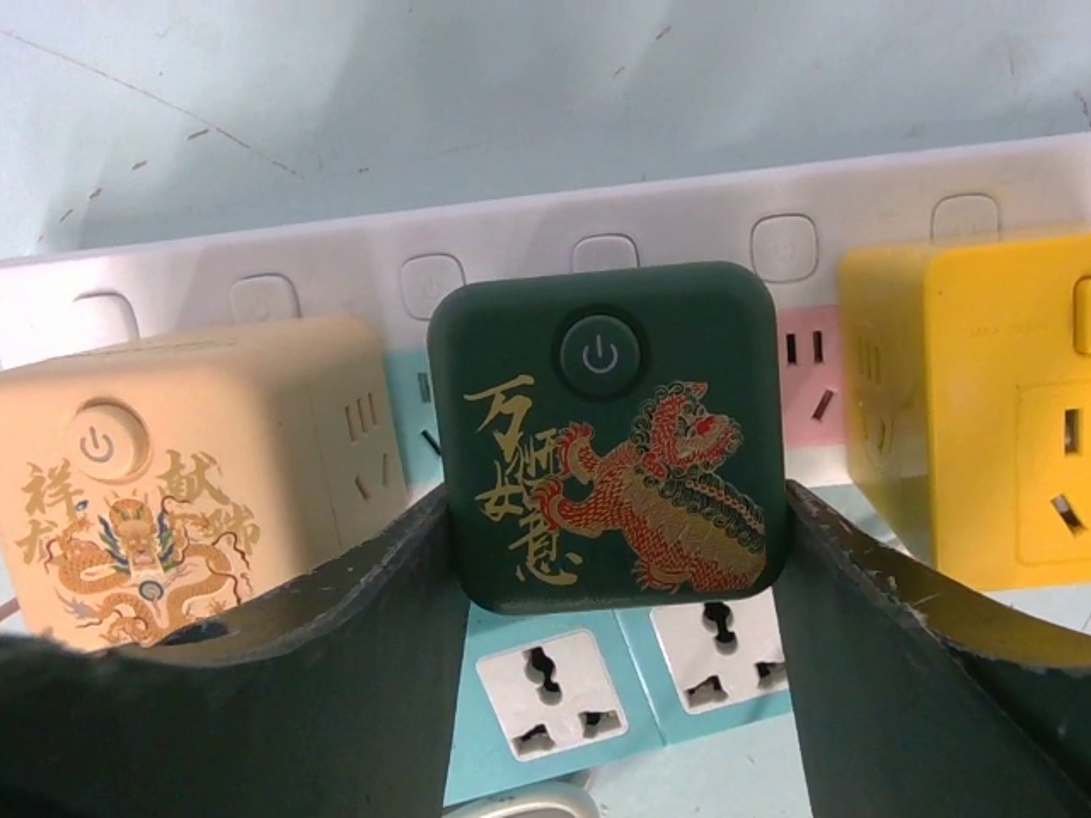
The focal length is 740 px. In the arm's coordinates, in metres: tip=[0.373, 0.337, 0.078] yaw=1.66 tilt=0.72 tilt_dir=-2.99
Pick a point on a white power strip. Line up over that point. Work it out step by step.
White power strip: at (776, 220)
Going straight down, the gripper lands at: (622, 496)
Offset right in the picture ≈ 0.034 m
Offset up in the picture ≈ 0.057 m
Picture right, in the arm's axes = (cos(yaw), sin(yaw)) = (cos(1.66), sin(1.66)) = (-0.089, 0.996)
Picture up, in the arm's axes = (-sin(yaw), cos(yaw)) = (-0.996, -0.089)
Move = offset right × picture right + offset up × picture up = 0.034 × (-0.089, 0.996) + 0.057 × (-0.996, -0.089) = (-0.060, 0.029) m
Target = tip + move = (0.373, 0.337) + (-0.060, 0.029) = (0.313, 0.366) m
Length of the move = √((-0.060)² + 0.029²) = 0.067 m
Already lined up (within 0.02 m)? 0.067 ≥ 0.02, so no
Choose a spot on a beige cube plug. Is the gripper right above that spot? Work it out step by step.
Beige cube plug: at (184, 452)
Going straight down, the gripper lands at: (622, 496)
Offset right in the picture ≈ -0.071 m
Offset up in the picture ≈ 0.014 m
Picture right, in the arm's axes = (cos(yaw), sin(yaw)) = (cos(1.66), sin(1.66)) = (-0.089, 0.996)
Picture up, in the arm's axes = (-sin(yaw), cos(yaw)) = (-0.996, -0.089)
Move = offset right × picture right + offset up × picture up = -0.071 × (-0.089, 0.996) + 0.014 × (-0.996, -0.089) = (-0.008, -0.072) m
Target = tip + move = (0.373, 0.337) + (-0.008, -0.072) = (0.365, 0.265) m
Length of the move = √((-0.008)² + (-0.072)²) = 0.072 m
Lined up (within 0.02 m)? 0.072 ≥ 0.02, so no
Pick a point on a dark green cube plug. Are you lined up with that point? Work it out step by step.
Dark green cube plug: at (606, 370)
Going straight down, the gripper lands at: (622, 496)
Offset right in the picture ≈ 0.000 m
Offset up in the picture ≈ 0.029 m
Picture right, in the arm's axes = (cos(yaw), sin(yaw)) = (cos(1.66), sin(1.66)) = (-0.089, 0.996)
Picture up, in the arm's axes = (-sin(yaw), cos(yaw)) = (-0.996, -0.089)
Move = offset right × picture right + offset up × picture up = 0.000 × (-0.089, 0.996) + 0.029 × (-0.996, -0.089) = (-0.029, -0.003) m
Target = tip + move = (0.373, 0.337) + (-0.029, -0.003) = (0.344, 0.334) m
Length of the move = √((-0.029)² + (-0.003)²) = 0.029 m
Lined up (within 0.02 m)? 0.029 ≥ 0.02, so no
